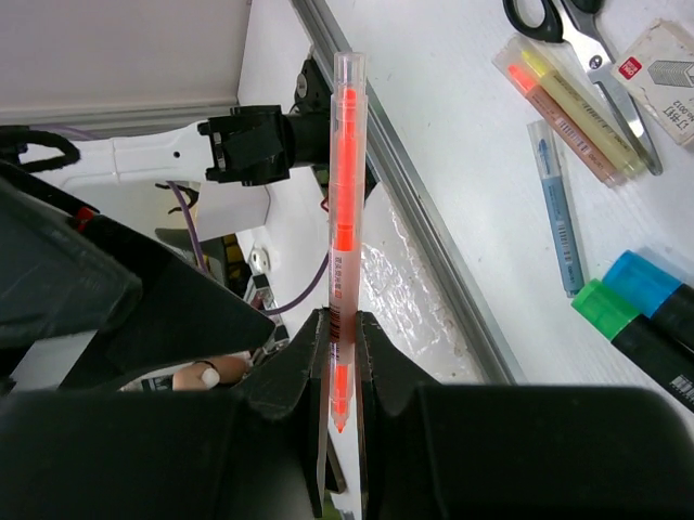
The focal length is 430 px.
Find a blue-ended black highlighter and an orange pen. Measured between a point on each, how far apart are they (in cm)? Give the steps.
Blue-ended black highlighter: pixel (654, 291), depth ≈ 23.0 cm
Orange pen: pixel (350, 103), depth ≈ 11.6 cm
Gap across the image ≈ 17.8 cm
Depth gap = 23.0 - 11.6 = 11.4 cm
Straight-line distance = √(gap across the image² + depth gap²) = √(17.8² + 11.4²) = 21.1 cm
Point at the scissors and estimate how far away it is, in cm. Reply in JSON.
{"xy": [569, 18], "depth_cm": 24.6}
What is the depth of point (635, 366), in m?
0.262
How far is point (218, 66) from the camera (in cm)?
72.3
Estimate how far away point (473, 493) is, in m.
0.030
